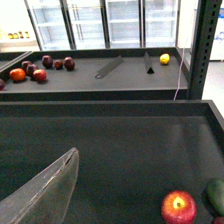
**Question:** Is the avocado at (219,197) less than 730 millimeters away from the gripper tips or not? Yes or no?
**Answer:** Yes.

